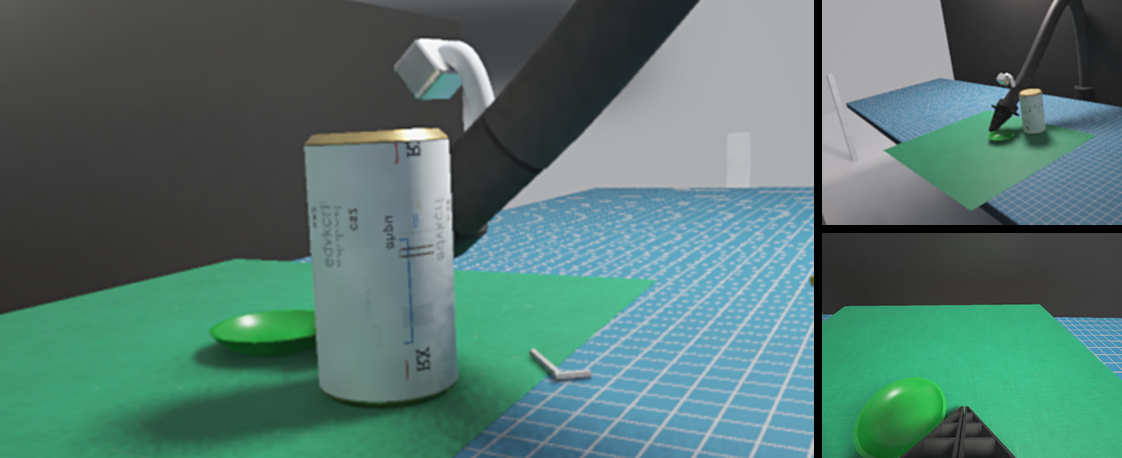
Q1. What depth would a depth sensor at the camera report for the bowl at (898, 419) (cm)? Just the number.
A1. 13.8

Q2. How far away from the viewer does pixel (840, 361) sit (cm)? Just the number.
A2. 20.0

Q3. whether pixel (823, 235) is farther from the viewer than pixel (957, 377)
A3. Yes

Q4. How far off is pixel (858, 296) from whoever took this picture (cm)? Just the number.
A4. 57.5

